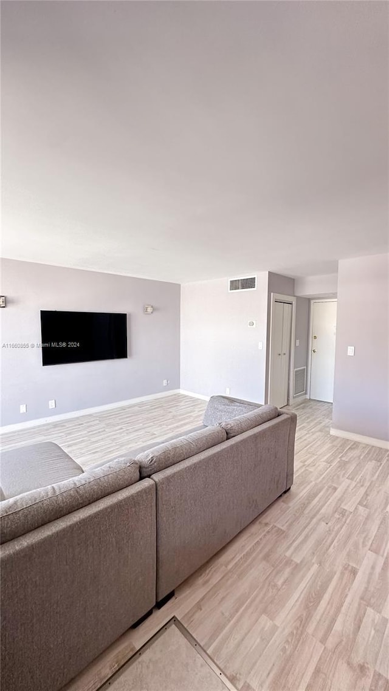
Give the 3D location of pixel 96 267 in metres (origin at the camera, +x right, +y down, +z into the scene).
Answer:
(-1.55, -1.24, 4.38)

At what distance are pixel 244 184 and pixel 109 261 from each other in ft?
8.76

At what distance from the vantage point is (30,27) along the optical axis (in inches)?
33.7

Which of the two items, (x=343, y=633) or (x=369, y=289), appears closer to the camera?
(x=343, y=633)

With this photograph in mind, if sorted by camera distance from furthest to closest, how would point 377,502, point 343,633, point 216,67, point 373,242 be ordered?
1. point 373,242
2. point 377,502
3. point 343,633
4. point 216,67

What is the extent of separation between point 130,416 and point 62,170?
3.69 meters

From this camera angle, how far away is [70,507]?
3.73 ft

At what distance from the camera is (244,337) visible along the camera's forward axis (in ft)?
16.1

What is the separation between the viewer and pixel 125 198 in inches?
78.0

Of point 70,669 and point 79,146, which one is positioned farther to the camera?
point 79,146

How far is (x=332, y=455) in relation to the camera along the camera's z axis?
325 cm

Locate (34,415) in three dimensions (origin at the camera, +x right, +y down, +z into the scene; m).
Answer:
(-2.38, 1.04, 4.10)

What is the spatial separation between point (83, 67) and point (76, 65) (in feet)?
0.08

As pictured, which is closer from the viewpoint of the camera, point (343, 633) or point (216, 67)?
point (216, 67)

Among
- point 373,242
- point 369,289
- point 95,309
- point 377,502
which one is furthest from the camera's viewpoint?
point 95,309

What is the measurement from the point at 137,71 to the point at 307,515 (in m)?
2.87

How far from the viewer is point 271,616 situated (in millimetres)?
1440

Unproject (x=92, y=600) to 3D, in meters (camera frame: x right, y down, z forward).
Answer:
(-0.42, 1.06, 1.14)

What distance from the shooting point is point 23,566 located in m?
0.94

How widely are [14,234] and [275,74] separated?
2737 mm

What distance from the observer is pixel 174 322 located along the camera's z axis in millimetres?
5949

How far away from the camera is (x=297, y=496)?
245 cm

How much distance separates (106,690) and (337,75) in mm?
2575
